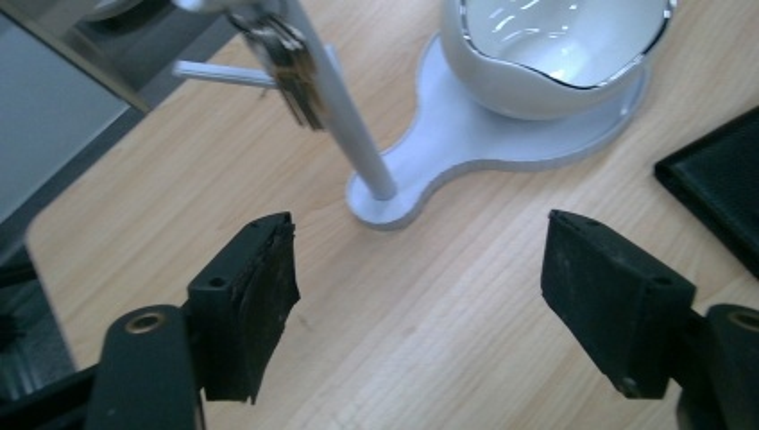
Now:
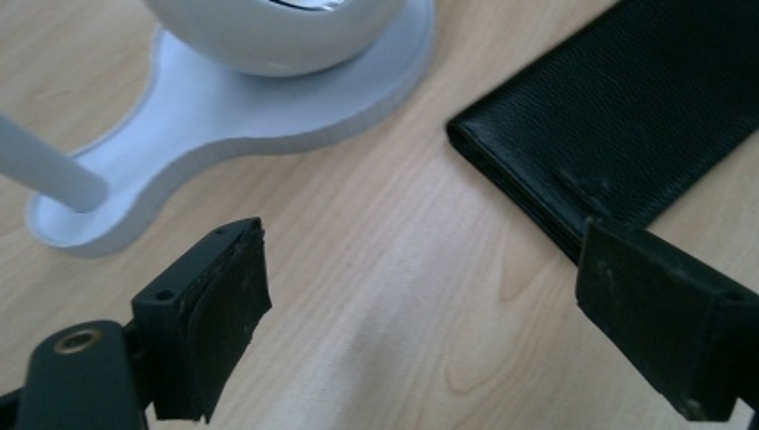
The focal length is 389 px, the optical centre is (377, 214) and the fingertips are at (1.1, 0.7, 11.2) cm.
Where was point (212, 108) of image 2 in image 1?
[465, 134]
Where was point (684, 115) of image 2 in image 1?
out of view
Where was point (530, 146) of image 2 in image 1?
[734, 190]
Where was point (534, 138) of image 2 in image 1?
[737, 182]
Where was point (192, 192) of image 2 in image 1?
[449, 193]
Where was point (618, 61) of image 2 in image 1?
out of view
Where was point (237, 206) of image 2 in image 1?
[483, 207]
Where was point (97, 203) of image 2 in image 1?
[391, 195]
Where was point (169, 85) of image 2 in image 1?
[432, 112]
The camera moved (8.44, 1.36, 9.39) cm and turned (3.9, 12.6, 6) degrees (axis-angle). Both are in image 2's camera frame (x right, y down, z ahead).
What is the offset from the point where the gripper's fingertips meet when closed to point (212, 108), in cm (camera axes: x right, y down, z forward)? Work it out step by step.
Same point in image 1: (465, 134)
Lens distortion: small
With the camera's turn undone = (465, 134) rotated by (-3.9, -12.6, -6) degrees = (370, 159)
Disparity in x = 370 - 212 = 158 px
Pixels from centre = 370 - 377 = -7 px
Depth = (focal length · move right - pixels from centre · move ahead) / disparity = (389 · 8.44 - (-7) · 9.39) / 158 = (3283.16 - (-65.73)) / 158 = 3348.89 / 158 = 21.2 cm
Right of the camera = (x - centre x) · depth / focal length = (212 - 377) · 21.2 / 389 = -9.0 cm
Down from the camera = (y - centre y) · depth / focal length = (108 - 214) · 21.2 / 389 = -5.8 cm
Offset = (right, down, depth) - fingertips = (-9.0, -5.8, 21.2) - (1.1, 0.7, 11.2) = (-10.1, -6.5, 10.0) cm
If I closed now, would that point be between the fingertips? no
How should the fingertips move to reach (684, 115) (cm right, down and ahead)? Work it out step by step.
Same point in image 1: out of view, so can't triangulate
Estimated depth ≈ 17.9 cm
Right of the camera ≈ 14.3 cm
Down from the camera ≈ -4.6 cm
Offset = (right, down, depth) - fingertips = (14.3, -4.6, 17.9) - (1.1, 0.7, 11.2) = (13.2, -5.3, 6.7) cm
If I closed now, would that point be between the fingertips? no
